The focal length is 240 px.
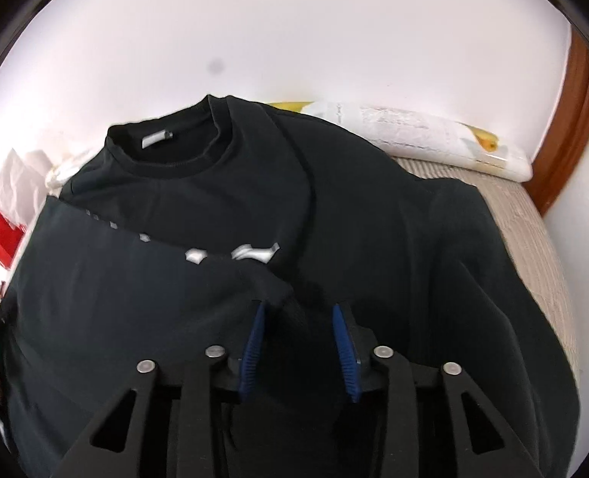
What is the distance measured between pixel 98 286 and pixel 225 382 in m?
0.174

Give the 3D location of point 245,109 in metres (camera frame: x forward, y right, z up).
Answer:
(0.204, -0.048, 0.129)

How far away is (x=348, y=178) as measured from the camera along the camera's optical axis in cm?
20.1

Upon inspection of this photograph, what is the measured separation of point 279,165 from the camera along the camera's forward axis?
20.3 centimetres

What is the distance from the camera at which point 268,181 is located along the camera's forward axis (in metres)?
0.202

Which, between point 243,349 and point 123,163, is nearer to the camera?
point 243,349

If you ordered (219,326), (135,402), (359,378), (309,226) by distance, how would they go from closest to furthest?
(135,402), (359,378), (219,326), (309,226)

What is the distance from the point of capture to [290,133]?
0.204 metres

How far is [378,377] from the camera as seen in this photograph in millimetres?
70

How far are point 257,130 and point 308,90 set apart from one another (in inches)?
4.02

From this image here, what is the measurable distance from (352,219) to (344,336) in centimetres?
11.2

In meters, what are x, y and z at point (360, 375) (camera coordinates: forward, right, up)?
(0.070, 0.023, -0.047)

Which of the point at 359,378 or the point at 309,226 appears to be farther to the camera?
the point at 309,226

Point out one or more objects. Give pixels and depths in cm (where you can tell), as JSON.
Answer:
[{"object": "small white label", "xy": [157, 139]}, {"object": "white pillow", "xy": [439, 141]}, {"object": "black shirt", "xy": [333, 224], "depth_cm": 18.3}]

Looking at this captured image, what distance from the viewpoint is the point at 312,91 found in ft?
0.809

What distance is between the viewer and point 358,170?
201 millimetres

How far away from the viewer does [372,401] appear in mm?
65

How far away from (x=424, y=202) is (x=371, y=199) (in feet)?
0.167
